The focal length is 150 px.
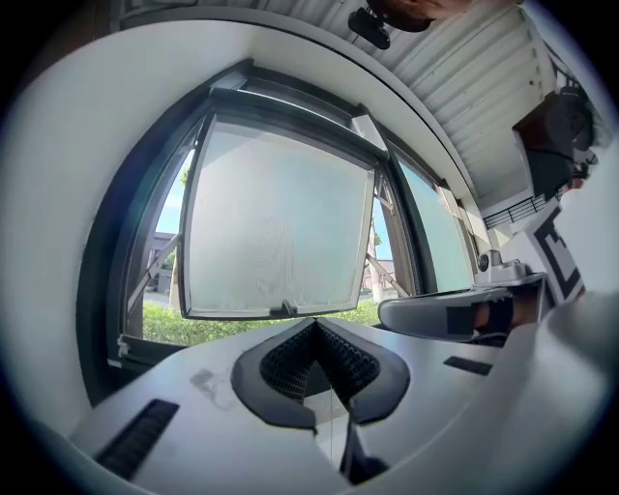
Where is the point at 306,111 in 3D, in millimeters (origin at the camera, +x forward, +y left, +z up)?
(439, 22, 517)

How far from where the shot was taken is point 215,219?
18.02 inches

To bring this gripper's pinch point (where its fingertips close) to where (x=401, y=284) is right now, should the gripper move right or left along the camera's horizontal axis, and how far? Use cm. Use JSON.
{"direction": "right", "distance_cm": 36.0}

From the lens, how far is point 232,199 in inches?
18.79

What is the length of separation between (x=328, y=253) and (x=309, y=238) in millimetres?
121

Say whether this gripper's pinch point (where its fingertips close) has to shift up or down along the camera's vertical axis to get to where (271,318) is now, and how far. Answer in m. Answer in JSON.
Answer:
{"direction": "down", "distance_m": 0.239}

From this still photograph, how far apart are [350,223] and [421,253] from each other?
34.9 cm

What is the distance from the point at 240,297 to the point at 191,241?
273mm

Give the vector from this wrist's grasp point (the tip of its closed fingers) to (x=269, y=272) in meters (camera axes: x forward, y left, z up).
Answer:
(0.449, 0.175, -0.047)

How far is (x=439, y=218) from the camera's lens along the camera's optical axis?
1.085 metres

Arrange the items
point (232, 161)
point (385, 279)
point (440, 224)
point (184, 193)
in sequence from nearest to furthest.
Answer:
point (184, 193) < point (232, 161) < point (385, 279) < point (440, 224)

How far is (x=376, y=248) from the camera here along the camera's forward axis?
2.228 feet

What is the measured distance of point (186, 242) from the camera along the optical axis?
40.3 centimetres

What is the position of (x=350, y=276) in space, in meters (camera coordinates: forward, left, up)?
(0.739, -0.202, -0.158)

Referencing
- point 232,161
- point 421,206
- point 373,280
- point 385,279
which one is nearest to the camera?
point 232,161

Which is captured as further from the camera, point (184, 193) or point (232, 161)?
point (232, 161)

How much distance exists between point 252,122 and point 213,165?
227mm

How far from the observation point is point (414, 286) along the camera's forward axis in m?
0.469

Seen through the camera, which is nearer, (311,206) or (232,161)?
(232,161)

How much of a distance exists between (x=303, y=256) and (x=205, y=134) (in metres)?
0.604

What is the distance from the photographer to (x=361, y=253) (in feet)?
2.371

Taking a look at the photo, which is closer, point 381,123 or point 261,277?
point 261,277

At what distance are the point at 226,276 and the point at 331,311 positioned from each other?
1.632 feet

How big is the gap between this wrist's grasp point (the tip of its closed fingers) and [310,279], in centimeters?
53.9

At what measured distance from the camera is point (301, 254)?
2.002 feet

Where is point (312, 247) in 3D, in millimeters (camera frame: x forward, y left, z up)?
(631, -5, -5)

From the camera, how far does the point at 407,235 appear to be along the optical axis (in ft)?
1.702
